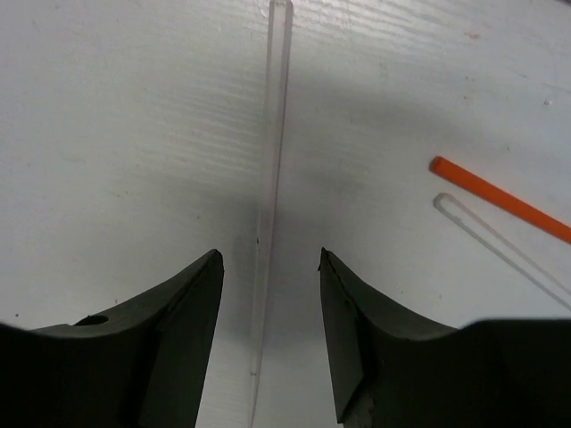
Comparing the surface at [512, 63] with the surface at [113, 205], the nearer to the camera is the surface at [512, 63].
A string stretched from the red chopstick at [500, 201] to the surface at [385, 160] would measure five centimetres.
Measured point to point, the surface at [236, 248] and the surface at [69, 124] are nine centimetres apart.
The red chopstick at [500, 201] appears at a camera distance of fifteen centimetres.
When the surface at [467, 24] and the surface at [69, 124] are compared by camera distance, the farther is the surface at [69, 124].
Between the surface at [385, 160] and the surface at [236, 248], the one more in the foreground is the surface at [385, 160].
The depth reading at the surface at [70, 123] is fifteen centimetres.
